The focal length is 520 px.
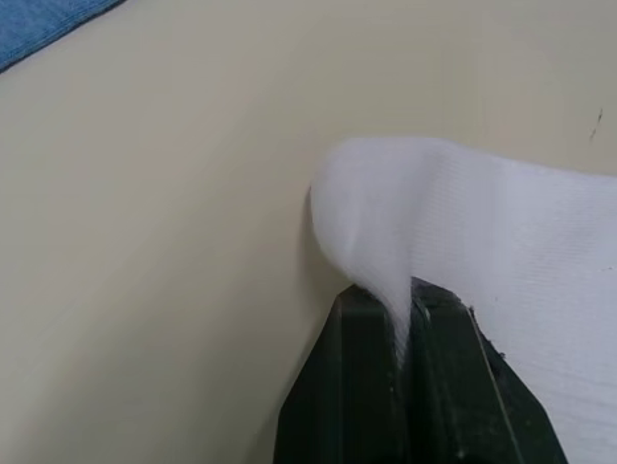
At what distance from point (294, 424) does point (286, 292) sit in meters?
0.043

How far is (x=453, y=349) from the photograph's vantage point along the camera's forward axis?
0.067m

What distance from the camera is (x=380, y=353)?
0.216ft

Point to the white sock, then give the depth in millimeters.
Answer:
[552,271], 96 millimeters

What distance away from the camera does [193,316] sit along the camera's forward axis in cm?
10.4

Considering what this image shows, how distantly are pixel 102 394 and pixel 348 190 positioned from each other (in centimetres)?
6.0

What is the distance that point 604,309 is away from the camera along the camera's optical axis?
9.2 centimetres

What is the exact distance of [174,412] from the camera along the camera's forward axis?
0.095 metres

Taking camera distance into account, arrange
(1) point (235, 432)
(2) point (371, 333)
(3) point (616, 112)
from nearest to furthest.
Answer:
(2) point (371, 333) < (1) point (235, 432) < (3) point (616, 112)

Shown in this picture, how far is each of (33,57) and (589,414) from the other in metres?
0.163

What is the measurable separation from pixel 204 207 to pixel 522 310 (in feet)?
0.227

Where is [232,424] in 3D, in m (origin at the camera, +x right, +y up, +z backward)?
(-0.013, -0.034, -0.093)

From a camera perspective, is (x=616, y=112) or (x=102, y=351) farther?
(x=616, y=112)

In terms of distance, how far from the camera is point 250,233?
11.2 centimetres

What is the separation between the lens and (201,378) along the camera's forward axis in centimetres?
9.8

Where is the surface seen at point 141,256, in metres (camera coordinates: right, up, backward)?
(-0.035, -0.005, -0.113)

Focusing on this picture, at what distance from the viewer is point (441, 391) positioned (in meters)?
0.061

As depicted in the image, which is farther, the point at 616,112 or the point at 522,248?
the point at 616,112
